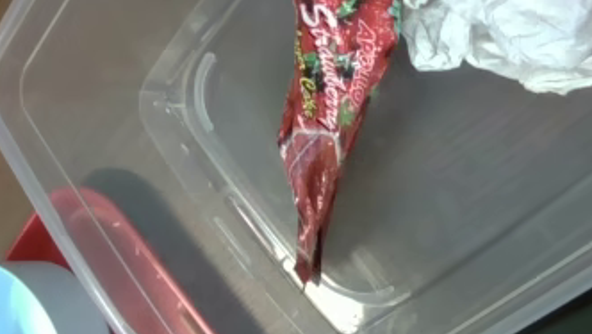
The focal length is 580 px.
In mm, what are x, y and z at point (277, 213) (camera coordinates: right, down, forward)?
(-9, 23, 285)

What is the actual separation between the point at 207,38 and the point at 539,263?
185 mm

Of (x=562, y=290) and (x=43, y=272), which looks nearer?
(x=562, y=290)

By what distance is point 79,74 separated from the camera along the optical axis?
0.251 m

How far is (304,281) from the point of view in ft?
0.875

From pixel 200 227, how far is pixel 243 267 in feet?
0.106

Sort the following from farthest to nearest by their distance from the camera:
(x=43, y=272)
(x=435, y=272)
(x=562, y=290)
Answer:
(x=43, y=272), (x=435, y=272), (x=562, y=290)

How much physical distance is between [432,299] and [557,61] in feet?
0.409

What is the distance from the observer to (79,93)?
9.99 inches

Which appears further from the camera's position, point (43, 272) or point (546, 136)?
point (43, 272)

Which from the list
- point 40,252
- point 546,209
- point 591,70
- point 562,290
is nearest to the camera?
point 562,290

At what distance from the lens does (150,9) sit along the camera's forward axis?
0.257 metres

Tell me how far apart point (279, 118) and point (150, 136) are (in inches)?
3.14

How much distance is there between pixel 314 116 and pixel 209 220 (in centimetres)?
9.3

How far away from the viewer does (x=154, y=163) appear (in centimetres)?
31.8

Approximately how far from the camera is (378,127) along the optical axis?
0.843 ft

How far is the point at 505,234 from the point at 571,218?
0.026m

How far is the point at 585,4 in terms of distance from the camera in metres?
0.152

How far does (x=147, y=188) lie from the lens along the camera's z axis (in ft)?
1.064

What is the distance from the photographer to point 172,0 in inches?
10.35

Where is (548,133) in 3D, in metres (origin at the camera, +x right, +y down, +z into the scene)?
(0.099, -0.013, 0.226)

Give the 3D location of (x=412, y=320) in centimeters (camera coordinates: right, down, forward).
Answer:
(5.2, 6.9, 25.5)

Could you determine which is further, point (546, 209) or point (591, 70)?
point (546, 209)
